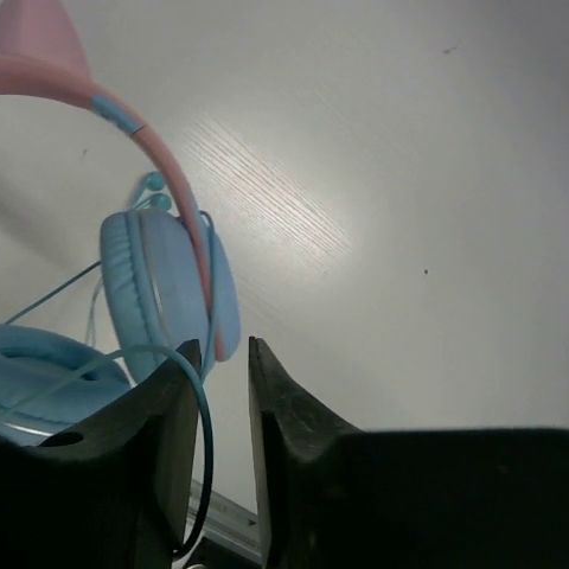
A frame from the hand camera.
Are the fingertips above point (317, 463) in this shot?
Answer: Yes.
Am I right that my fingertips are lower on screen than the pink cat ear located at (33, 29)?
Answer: Yes.
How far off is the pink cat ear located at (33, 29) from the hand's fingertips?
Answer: Roughly 160 mm.
